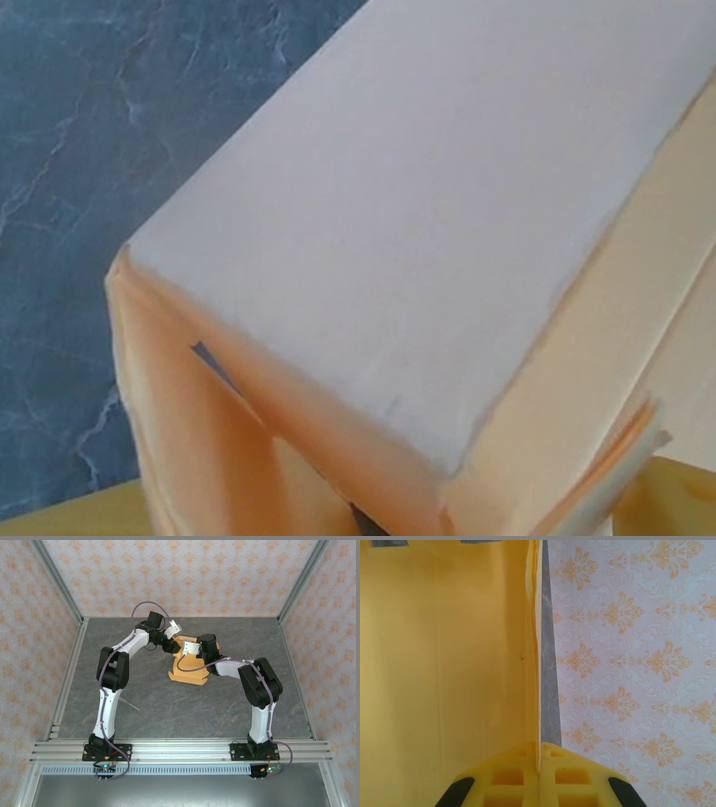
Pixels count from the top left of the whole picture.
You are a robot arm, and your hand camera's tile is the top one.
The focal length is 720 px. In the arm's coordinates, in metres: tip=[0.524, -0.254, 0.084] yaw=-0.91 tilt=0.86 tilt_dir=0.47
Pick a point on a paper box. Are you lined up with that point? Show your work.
Paper box: at (491, 185)
Going straight down, the gripper lands at: (380, 497)
Gap right in the image ≈ -0.002 m
Gap up in the image ≈ 0.025 m
Image right, in the arm's axes = (cos(yaw), sin(yaw)) = (cos(-0.91), sin(-0.91)) = (0.614, -0.790)
Image up, in the arm's axes = (-sin(yaw), cos(yaw)) = (0.790, 0.614)
Move = gap right * image right + gap up * image up = -0.002 * (0.614, -0.790) + 0.025 * (0.790, 0.614) = (0.019, 0.017) m
New position = tip + move = (0.524, -0.254) + (0.019, 0.017) = (0.543, -0.237) m
Distance to move = sqrt(0.019^2 + 0.017^2) = 0.025 m
Lined up (within 0.02 m)? 0.025 >= 0.02, so no
